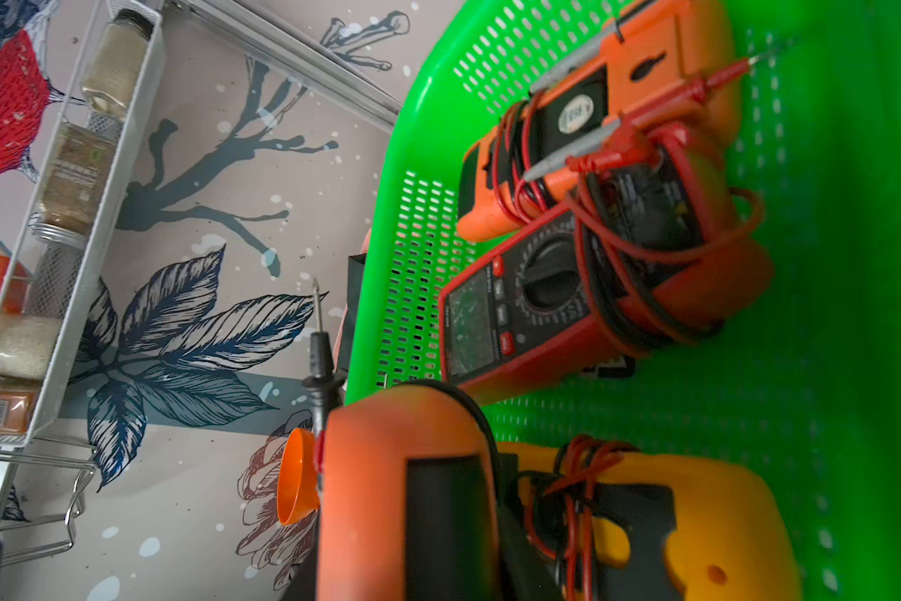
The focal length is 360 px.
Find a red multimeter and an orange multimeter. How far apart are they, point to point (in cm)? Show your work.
Red multimeter: at (557, 304), depth ≈ 17.7 cm
Orange multimeter: at (674, 43), depth ≈ 16.9 cm
Offset across the image ≈ 12.5 cm
Depth offset = 17.7 - 16.9 = 0.8 cm
Distance = √(offset across the image² + depth offset²) = √(12.5² + 0.8²) = 12.5 cm
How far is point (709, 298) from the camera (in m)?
0.129
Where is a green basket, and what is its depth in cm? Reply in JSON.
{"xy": [796, 397], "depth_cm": 13.5}
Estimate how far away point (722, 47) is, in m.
0.163
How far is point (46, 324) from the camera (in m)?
0.358
